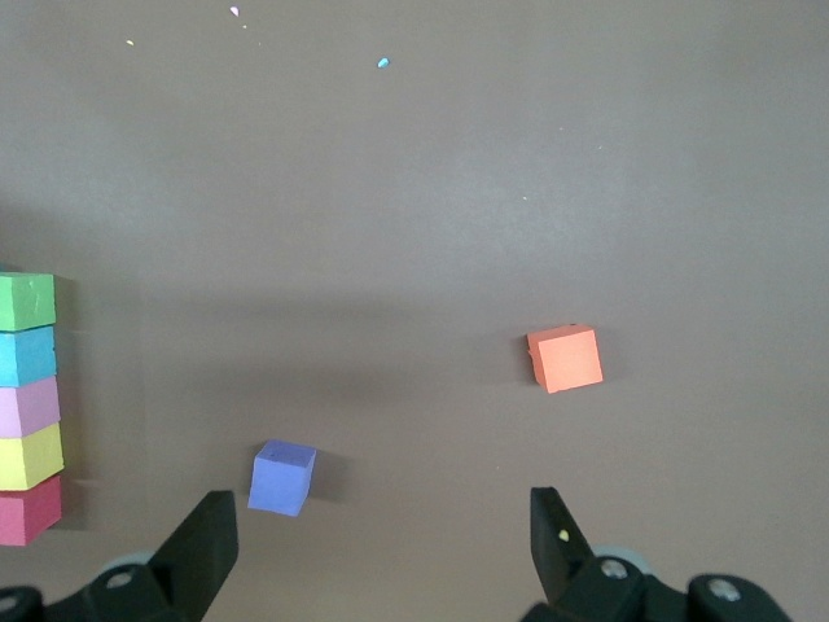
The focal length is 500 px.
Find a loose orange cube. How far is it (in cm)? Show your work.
Location: (565, 358)
Edge pixels: (533, 365), (599, 351)
Apparent size = sqrt((599 - 533)**2 + (365 - 351)**2) = 67 px
Real size ~ 7.2 cm
Distance from the camera = focal length * real size / apparent size = 500 * 7.2 / 67 = 53.7 cm
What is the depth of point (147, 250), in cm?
59.5
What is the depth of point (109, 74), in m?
0.57
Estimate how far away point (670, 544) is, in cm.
62.6
